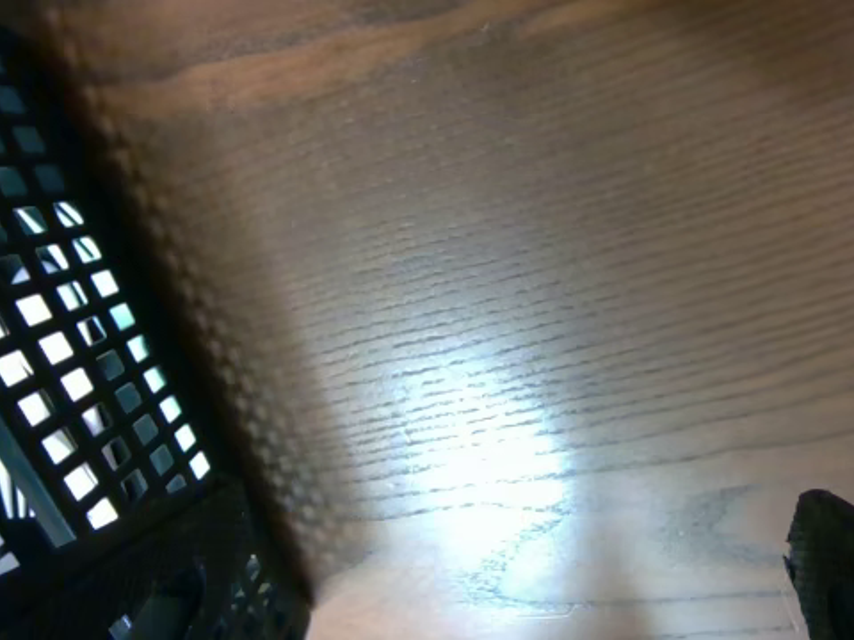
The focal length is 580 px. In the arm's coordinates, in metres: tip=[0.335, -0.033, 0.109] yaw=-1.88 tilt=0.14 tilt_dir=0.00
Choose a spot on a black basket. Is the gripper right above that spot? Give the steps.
Black basket: at (95, 463)
Where the gripper would land: (530, 315)
Offset right in the picture ≈ -0.128 m
Offset up in the picture ≈ -0.030 m
Picture right, in the arm's axes = (cos(yaw), sin(yaw)) = (cos(-1.88), sin(-1.88)) = (-0.304, -0.953)
Picture up, in the arm's axes = (-sin(yaw), cos(yaw)) = (0.953, -0.304)
Move = offset right × picture right + offset up × picture up = -0.128 × (-0.304, -0.953) + (-0.030) × (0.953, -0.304) = (0.010, 0.131) m
New position = tip + move = (0.335, -0.033) + (0.010, 0.131) = (0.345, 0.098) m
Length of the move = √(0.010² + 0.131²) = 0.131 m
Lined up (within 0.02 m)? 0.131 ≥ 0.02, so no
